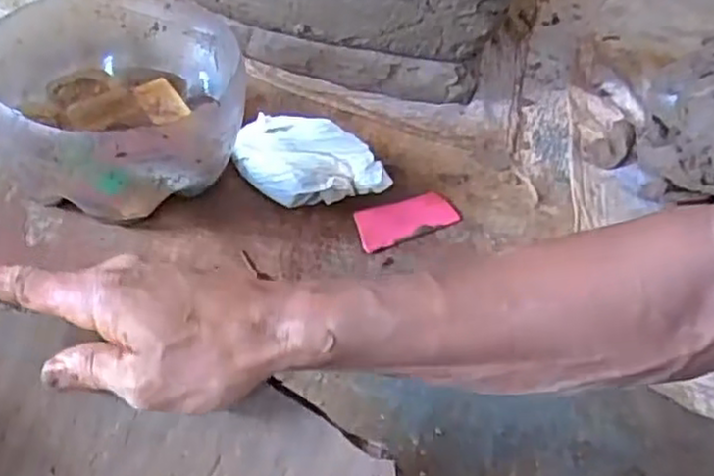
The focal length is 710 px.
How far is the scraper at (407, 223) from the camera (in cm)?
70.8
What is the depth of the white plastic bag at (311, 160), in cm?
70.3
